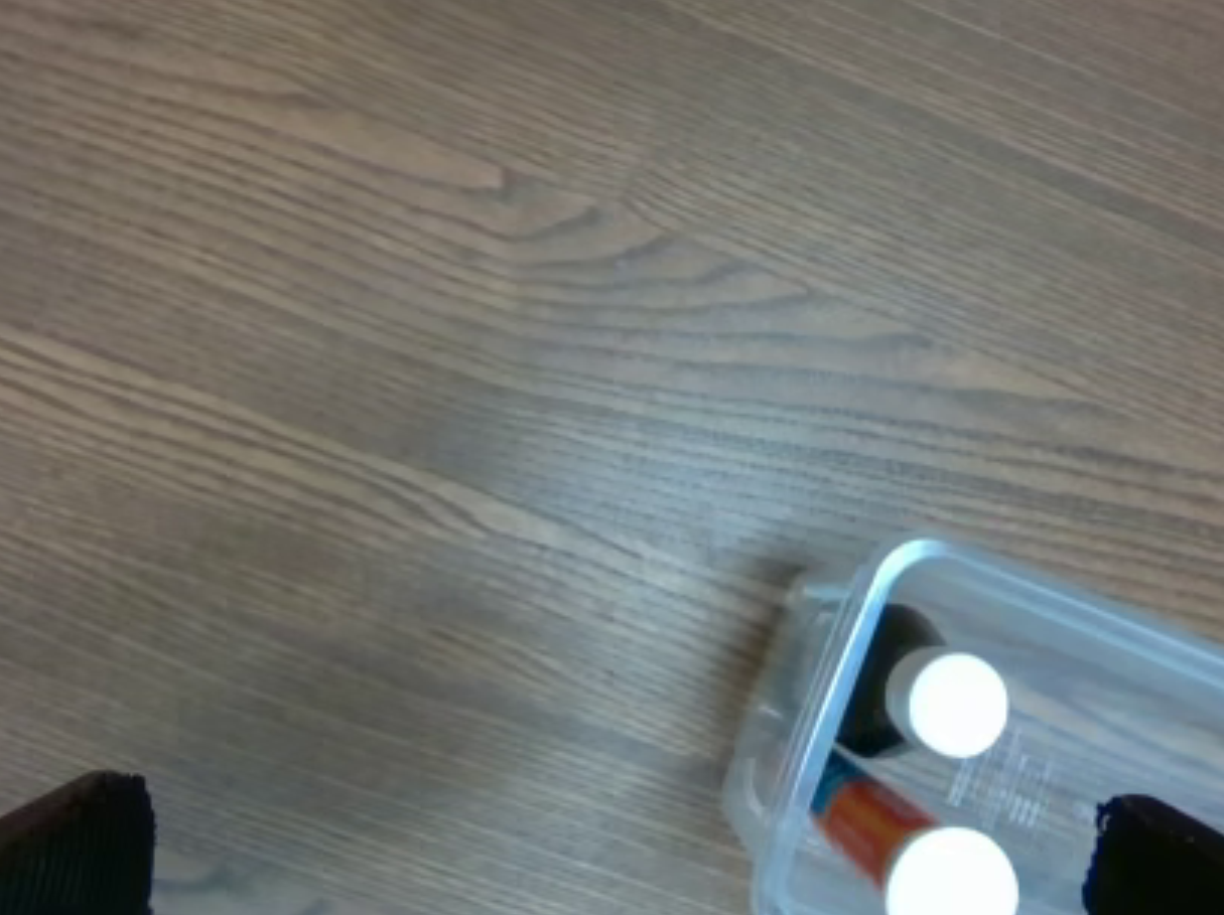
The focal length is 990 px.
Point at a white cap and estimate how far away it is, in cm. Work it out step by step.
Pixel: (953, 874)
Edges: (887, 896), (1016, 896)
Apparent span = 1016 - 887 = 129 px
True span ≈ 3.3 cm
Depth = focal length × true span / apparent span = 990 × 3.3 / 129 = 25.3 cm
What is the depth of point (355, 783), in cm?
36.3
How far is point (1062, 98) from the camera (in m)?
0.419
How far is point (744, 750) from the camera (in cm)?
38.3
